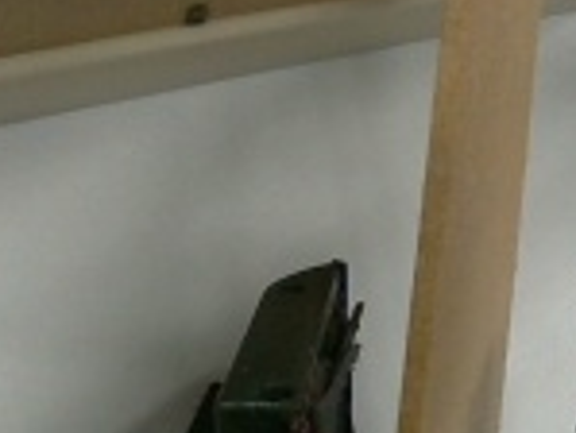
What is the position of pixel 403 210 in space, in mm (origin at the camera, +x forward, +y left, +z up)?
(197, -28, 1)

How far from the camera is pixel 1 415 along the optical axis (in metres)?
0.160

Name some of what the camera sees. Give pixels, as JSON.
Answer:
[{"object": "brown back stand", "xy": [458, 326]}]

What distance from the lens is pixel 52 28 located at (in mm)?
189

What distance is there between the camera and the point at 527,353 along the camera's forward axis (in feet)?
0.574

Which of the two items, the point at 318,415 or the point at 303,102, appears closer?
the point at 318,415

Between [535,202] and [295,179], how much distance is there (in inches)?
2.31

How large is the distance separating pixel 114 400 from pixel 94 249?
3.6cm

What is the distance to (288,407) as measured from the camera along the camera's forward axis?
0.073 m

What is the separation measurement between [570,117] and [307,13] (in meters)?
0.075

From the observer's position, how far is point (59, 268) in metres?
0.181

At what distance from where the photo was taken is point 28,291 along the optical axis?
0.582ft

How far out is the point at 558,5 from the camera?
24.3 cm

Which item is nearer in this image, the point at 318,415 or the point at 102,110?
the point at 318,415

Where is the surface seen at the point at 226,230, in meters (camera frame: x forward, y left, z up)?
(0.191, 0.013, -0.003)

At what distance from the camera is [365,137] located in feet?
0.692

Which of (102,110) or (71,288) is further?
(102,110)

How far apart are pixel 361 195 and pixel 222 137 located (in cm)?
3.6
